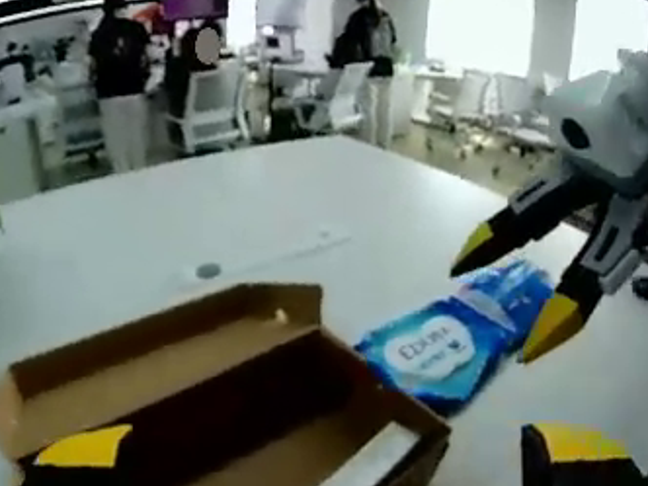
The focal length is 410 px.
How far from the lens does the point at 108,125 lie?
2537 mm

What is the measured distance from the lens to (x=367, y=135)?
3791 millimetres

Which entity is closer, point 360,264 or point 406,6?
point 360,264

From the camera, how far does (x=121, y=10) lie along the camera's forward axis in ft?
7.493

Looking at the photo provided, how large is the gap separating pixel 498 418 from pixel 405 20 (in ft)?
20.830

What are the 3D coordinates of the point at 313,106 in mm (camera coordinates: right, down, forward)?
(-89, -1094, 3187)

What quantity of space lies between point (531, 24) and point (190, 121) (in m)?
4.295

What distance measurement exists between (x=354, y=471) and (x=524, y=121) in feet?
13.109

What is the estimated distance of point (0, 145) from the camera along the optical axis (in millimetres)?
2245

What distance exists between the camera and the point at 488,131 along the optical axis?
384.1cm

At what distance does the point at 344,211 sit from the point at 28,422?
0.646m

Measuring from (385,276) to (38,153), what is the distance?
3238 millimetres

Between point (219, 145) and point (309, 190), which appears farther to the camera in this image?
point (219, 145)

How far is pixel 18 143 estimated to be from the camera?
2.337 metres

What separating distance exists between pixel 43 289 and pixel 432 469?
0.587 metres

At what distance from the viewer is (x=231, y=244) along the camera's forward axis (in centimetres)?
67.5

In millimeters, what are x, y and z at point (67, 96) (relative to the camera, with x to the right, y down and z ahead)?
(-1891, -1081, 2477)

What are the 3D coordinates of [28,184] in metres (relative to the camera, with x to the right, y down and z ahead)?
(-2.211, -0.446, 2.489)

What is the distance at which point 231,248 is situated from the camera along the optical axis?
0.659 m

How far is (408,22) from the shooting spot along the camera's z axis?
549.5 centimetres

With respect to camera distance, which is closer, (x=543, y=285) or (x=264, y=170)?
(x=543, y=285)

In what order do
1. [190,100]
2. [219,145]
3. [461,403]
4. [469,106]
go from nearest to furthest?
[461,403] < [190,100] < [219,145] < [469,106]

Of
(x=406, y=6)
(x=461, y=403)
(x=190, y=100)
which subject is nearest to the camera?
(x=461, y=403)
